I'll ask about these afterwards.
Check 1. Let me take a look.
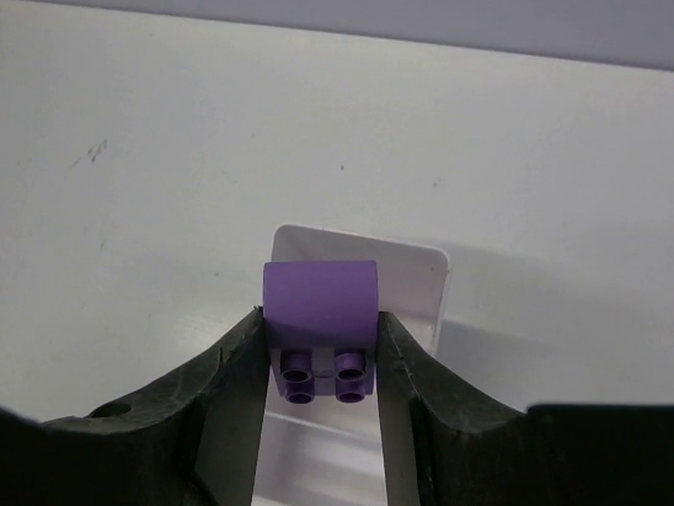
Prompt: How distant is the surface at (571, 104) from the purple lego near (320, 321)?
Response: Best guess: 14.7 inches.

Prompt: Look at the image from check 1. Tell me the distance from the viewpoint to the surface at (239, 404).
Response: The depth is 4.0 inches.

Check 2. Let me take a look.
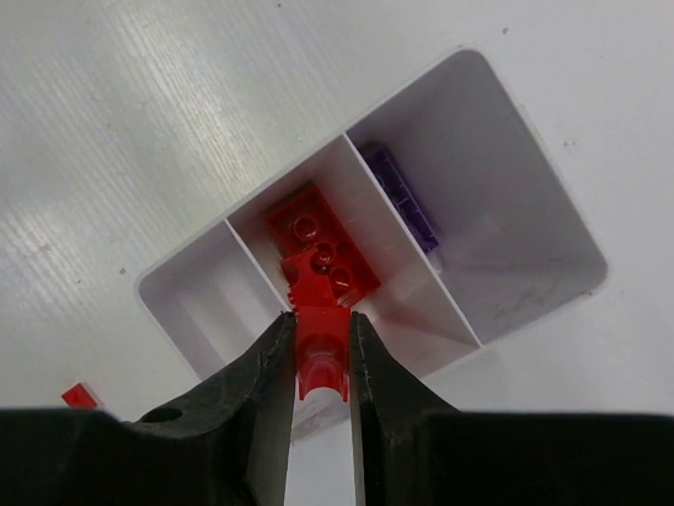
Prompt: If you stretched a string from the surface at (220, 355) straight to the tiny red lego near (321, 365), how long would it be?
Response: Around 5.9 inches, point to point.

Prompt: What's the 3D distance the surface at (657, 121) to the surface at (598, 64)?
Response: ~2.2 inches

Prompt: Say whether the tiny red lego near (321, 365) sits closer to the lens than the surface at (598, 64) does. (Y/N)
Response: Y

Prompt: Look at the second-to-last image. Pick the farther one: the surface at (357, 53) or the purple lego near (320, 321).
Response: It would be the surface at (357, 53).

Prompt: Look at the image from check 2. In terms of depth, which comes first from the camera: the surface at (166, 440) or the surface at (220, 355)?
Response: The surface at (166, 440).

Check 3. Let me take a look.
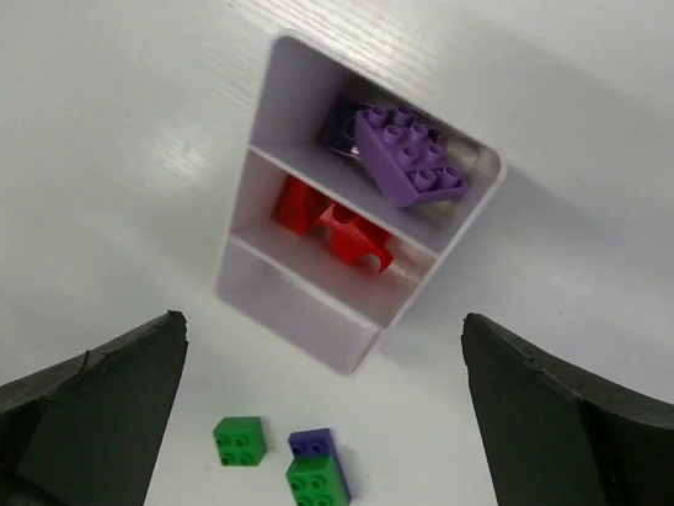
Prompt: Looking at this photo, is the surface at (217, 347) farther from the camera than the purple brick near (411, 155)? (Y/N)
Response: Y

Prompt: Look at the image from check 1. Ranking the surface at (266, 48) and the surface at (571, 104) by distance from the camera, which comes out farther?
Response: Farther: the surface at (266, 48)

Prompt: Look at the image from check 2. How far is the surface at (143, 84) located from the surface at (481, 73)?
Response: About 7.4 inches.

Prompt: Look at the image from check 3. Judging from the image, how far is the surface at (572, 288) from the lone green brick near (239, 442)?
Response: 10.2 inches or so.

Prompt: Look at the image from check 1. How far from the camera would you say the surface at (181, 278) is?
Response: It's about 16.1 inches away.

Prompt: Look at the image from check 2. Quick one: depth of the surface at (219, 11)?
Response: The surface at (219, 11) sits about 10.6 inches away.

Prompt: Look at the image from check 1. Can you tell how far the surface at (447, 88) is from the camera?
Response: The depth is 17.1 inches.

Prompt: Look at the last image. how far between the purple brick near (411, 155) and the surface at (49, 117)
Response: approx 11.0 inches

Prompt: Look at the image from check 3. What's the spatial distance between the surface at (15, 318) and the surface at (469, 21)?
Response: Roughly 16.6 inches.

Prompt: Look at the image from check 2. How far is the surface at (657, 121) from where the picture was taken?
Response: The camera is 12.6 inches from the surface at (657, 121).

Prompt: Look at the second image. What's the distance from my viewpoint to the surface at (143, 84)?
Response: About 10.4 inches.

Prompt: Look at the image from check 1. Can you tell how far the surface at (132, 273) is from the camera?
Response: 16.4 inches.

